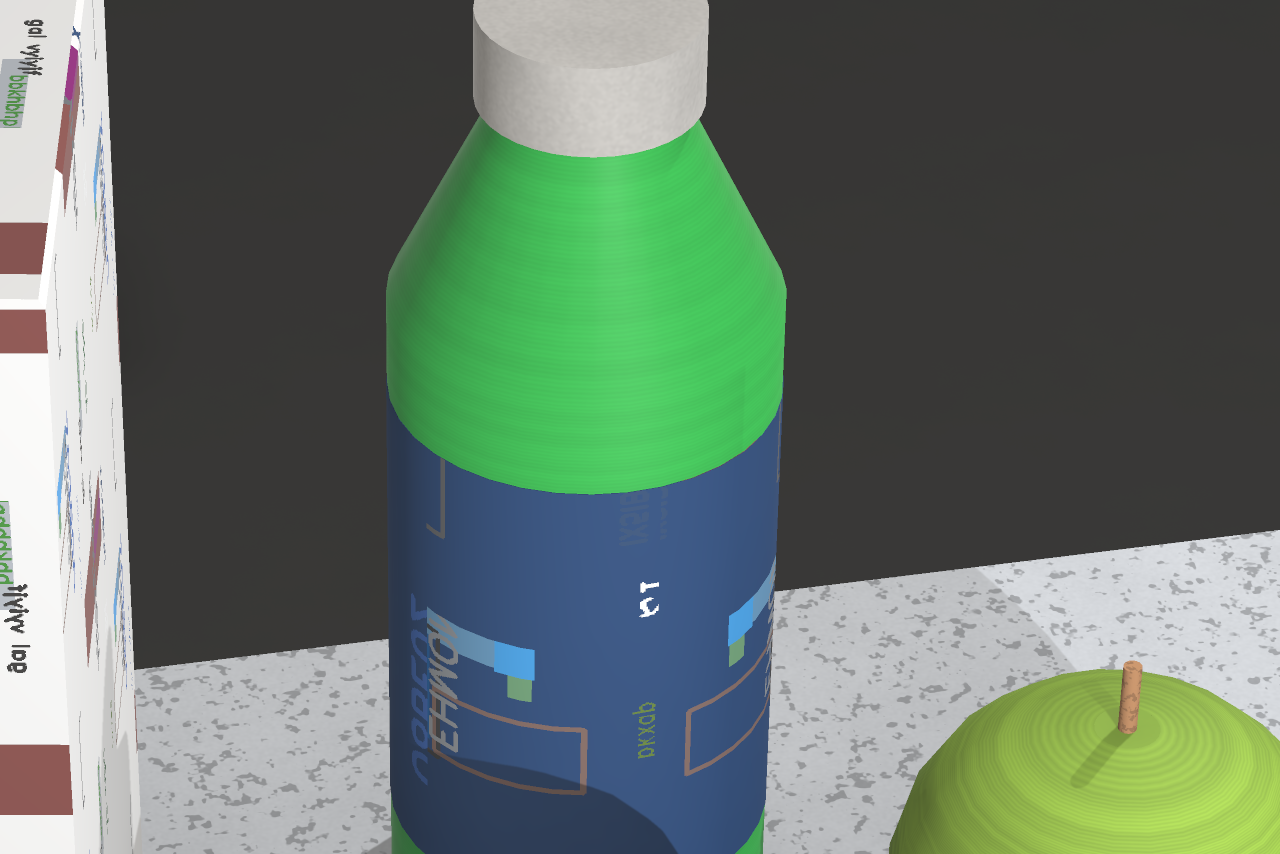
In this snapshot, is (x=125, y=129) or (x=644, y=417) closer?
(x=644, y=417)

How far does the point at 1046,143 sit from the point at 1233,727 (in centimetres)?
183.5

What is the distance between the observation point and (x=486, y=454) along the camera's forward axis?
0.68m

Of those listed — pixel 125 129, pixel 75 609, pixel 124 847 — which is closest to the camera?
pixel 75 609

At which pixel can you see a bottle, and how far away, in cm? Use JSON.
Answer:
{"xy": [583, 457], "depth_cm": 67.8}

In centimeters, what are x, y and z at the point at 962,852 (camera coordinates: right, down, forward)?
(4.2, 5.5, 68.6)

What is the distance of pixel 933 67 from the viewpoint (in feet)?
8.44

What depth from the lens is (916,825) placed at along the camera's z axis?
0.70 m

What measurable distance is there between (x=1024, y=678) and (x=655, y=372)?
0.14 metres

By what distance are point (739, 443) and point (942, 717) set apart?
0.11 m

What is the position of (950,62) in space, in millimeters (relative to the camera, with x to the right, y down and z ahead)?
(152, -178, 2578)

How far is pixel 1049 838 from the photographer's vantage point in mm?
680

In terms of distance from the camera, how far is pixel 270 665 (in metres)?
0.79

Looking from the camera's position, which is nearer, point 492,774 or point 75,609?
point 75,609

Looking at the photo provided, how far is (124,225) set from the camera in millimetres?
2444

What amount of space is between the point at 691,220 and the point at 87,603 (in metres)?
0.10

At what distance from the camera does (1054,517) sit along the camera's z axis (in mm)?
2269

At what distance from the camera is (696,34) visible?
665 mm
